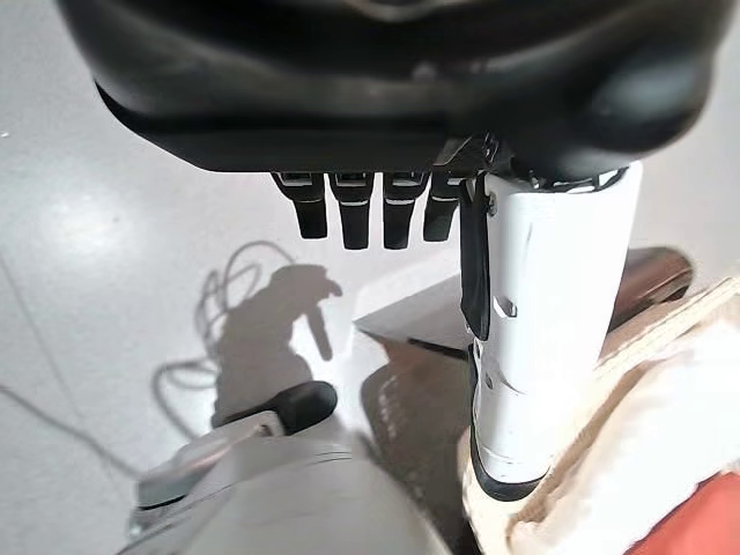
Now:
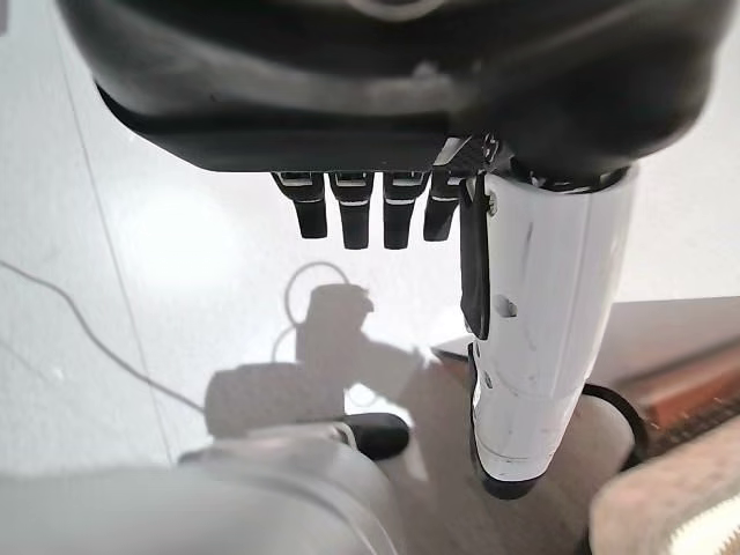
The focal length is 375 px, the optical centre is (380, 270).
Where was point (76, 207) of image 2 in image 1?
out of view
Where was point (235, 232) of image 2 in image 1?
[139, 231]
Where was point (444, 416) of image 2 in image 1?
[370, 381]
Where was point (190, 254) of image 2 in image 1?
[92, 259]
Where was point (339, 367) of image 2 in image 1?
[267, 351]
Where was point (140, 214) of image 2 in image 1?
[26, 221]
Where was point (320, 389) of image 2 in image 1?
[251, 374]
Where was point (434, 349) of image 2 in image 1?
[356, 323]
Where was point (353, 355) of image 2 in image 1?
[279, 339]
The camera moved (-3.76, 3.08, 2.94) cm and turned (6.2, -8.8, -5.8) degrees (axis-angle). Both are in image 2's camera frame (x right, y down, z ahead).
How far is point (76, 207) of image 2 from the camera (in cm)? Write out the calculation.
Same point in image 1: out of view, so can't triangulate
Depth by eye ≈ 54.5 cm
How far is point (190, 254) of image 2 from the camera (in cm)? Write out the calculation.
Same point in image 1: (92, 259)
Lens distortion: small
Without the rotation = (92, 259) rotated by (-6.2, 8.8, 5.8) degrees = (175, 275)
Parallax in y = 275 − 254 = 21 px
Pixels from centre = 275 − 270 = 5 px
Depth = (focal length × move down − pixels from centre × move ahead) / parallax = (375 × 3.08 − 5 × 2.94) / 21 = (1155 − 14.7) / 21 = 1140.3 / 21 = 54.3 cm
